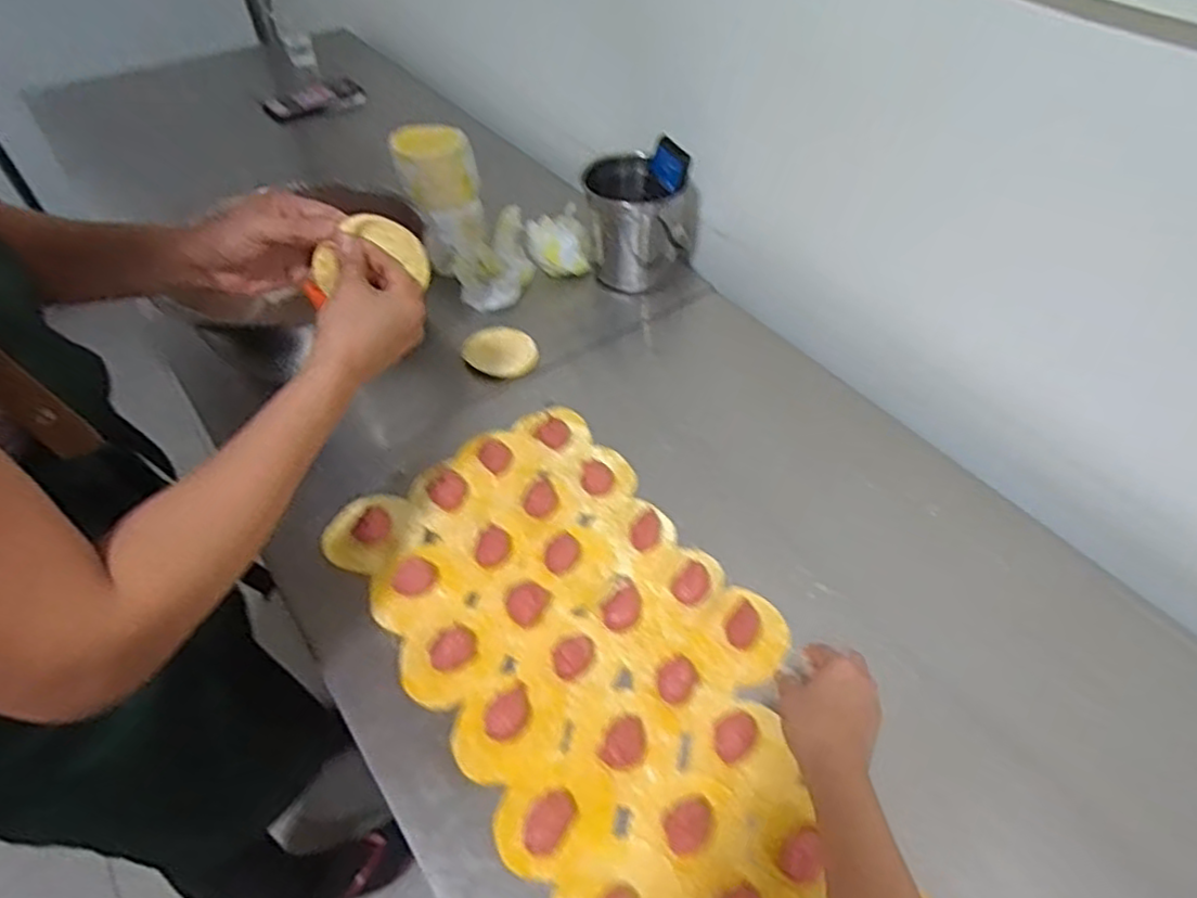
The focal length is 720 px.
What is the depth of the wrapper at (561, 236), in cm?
95.9
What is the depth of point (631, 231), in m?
0.885
